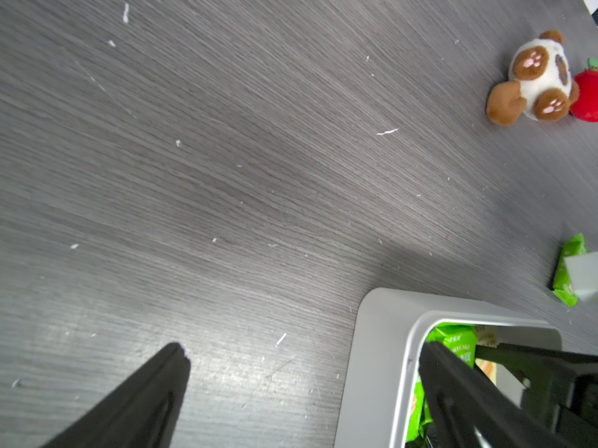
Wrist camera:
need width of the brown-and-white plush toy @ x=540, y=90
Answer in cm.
8.3 cm.
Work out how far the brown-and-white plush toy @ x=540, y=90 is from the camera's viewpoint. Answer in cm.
25.1 cm.
